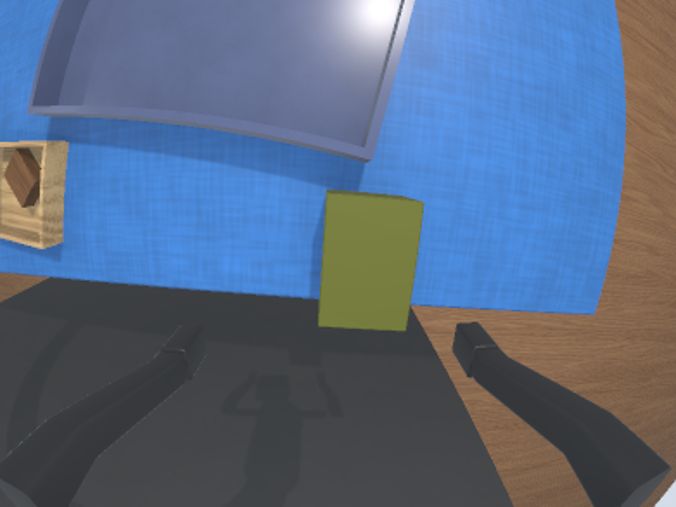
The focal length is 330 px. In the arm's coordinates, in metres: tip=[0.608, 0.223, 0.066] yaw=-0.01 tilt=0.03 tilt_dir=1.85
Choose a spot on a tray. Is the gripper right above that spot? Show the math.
Tray: pixel (242, 4)
Spot straight below the gripper: (330, 284)
Offset right in the picture: about -0.058 m
Offset up in the picture: about 0.188 m
Picture right, in the arm's axes = (cos(yaw), sin(yaw)) = (cos(-0.01), sin(-0.01)) = (1.000, -0.010)
Picture up, in the arm's axes = (-sin(yaw), cos(yaw)) = (0.010, 1.000)
Move = offset right * picture right + offset up * picture up = -0.058 * (1.000, -0.010) + 0.188 * (0.010, 1.000) = (-0.056, 0.189) m
Goal = tip + move = (0.608, 0.223) + (-0.056, 0.189) = (0.552, 0.412) m
Distance to move = sqrt((-0.056)^2 + 0.189^2) = 0.197 m
Lined up (within 0.02 m)? 0.197 >= 0.02, so no
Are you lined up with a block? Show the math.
Block: pixel (23, 177)
Spot straight below the gripper: (330, 284)
Offset right in the picture: about -0.259 m
Offset up in the picture: about 0.086 m
Picture right, in the arm's axes = (cos(yaw), sin(yaw)) = (cos(-0.01), sin(-0.01)) = (1.000, -0.010)
Picture up, in the arm's axes = (-sin(yaw), cos(yaw)) = (0.010, 1.000)
Move = offset right * picture right + offset up * picture up = -0.259 * (1.000, -0.010) + 0.086 * (0.010, 1.000) = (-0.258, 0.089) m
Goal = tip + move = (0.608, 0.223) + (-0.258, 0.089) = (0.350, 0.312) m
Distance to move = sqrt((-0.258)^2 + 0.089^2) = 0.273 m
Lined up (within 0.02 m)? 0.273 >= 0.02, so no
